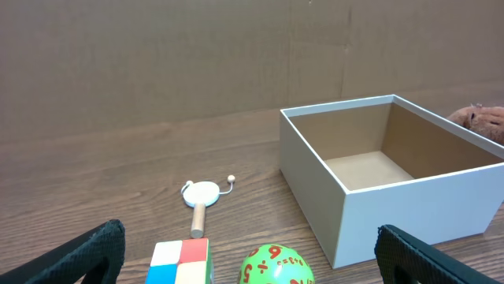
Tell me: which way should the gripper move sideways to avoid the wooden handle, left or right?
right
Which direction, right or left, gets the tan suede-like soft toy over to the small colour cube seen at (181, 263)?
left
hey, quick one: if someone slid the small colour cube seen at (181, 263) over to the tan suede-like soft toy, would it be getting closer to the camera or farther from it?
farther
